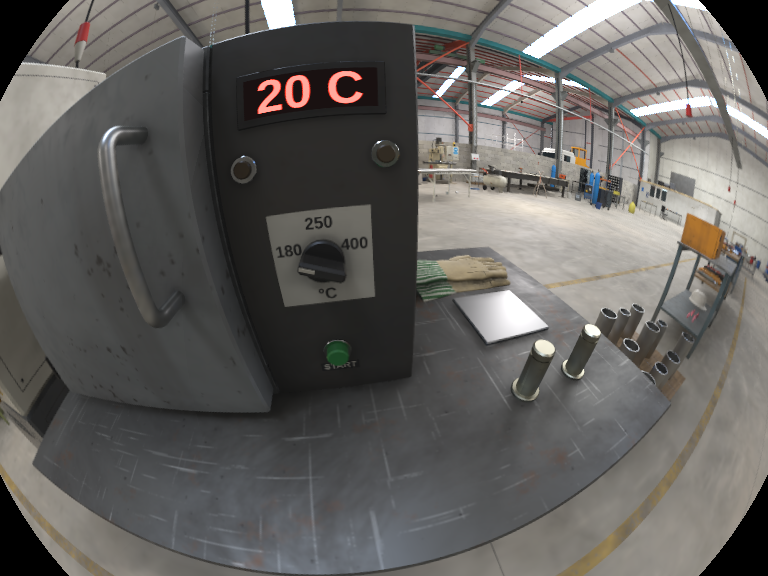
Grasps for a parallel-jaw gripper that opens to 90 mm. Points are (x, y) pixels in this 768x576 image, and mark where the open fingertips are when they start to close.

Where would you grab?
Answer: [[570, 333], [598, 363]]

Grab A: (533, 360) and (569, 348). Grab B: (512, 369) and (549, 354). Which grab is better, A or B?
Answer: B

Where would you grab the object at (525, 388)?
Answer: [[516, 361], [554, 377]]

